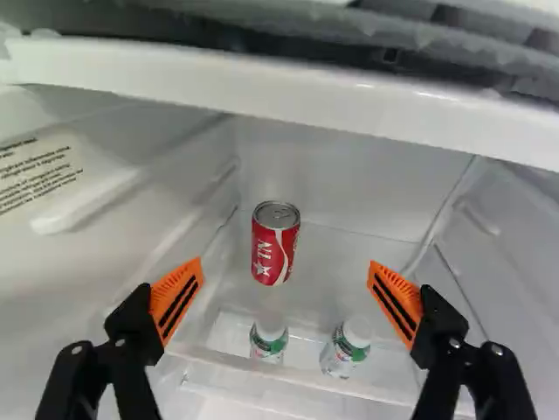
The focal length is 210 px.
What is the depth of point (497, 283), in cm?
25.1
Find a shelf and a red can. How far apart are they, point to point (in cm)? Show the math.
Shelf: at (341, 276), depth: about 46.5 cm
Red can: at (275, 245), depth: about 24.1 cm
Offset in the image plane: about 16.5 cm
Depth offset = 46.5 - 24.1 = 22.4 cm
Distance = sqrt(offset in the image plane^2 + depth offset^2) = sqrt(16.5^2 + 22.4^2) = 27.8 cm
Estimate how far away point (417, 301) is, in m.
0.129
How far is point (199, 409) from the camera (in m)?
0.314
